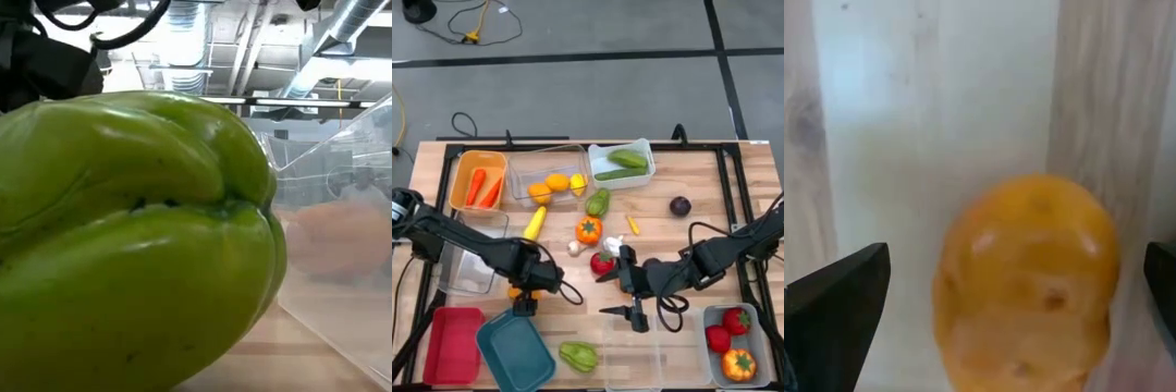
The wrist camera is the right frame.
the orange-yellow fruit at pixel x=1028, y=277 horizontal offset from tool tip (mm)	right: 2
